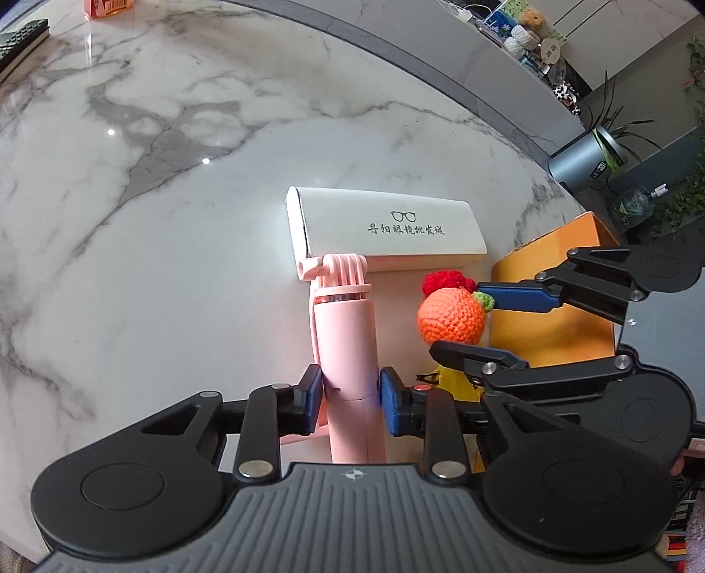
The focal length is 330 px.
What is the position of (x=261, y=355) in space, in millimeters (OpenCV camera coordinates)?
(-53, 36, 183)

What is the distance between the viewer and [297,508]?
0.158 ft

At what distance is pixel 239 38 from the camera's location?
26.0cm

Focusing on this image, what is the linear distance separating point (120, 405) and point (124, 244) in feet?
0.311

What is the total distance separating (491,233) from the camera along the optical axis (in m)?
0.319

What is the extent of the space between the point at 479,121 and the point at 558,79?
157.4cm

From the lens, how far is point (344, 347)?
0.137 m

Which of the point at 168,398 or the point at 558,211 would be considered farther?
the point at 558,211

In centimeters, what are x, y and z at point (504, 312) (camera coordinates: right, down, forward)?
(13.0, 1.6, 26.2)

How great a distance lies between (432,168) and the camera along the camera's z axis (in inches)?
12.23

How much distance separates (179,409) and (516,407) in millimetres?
96

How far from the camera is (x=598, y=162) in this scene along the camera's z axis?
124.1 cm

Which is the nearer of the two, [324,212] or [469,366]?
[469,366]

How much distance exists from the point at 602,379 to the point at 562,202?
0.477m

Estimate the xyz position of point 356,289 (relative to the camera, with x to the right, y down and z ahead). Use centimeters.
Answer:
(0.2, -0.2, 14.4)

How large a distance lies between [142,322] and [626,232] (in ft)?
9.931

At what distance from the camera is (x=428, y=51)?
121.0cm

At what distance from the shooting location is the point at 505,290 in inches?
7.07

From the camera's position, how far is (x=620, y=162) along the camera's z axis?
3.928ft

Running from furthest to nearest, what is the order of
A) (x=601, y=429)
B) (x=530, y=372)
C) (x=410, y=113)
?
(x=410, y=113) → (x=530, y=372) → (x=601, y=429)

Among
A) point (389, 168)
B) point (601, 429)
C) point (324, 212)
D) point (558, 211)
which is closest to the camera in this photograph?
point (601, 429)

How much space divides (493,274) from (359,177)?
0.504ft

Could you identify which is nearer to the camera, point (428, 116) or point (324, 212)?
point (324, 212)
